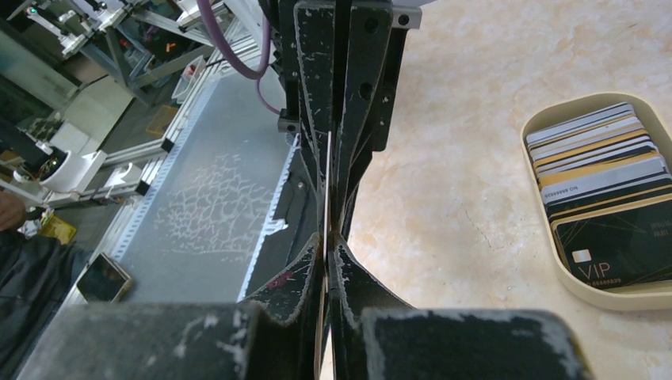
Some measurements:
axial distance tip to the beige oval tray at (634, 301) ... 1.0 centimeters
the beige oval tray at (634, 301) horizontal offset from tool tip ... Right: 20.4 centimeters
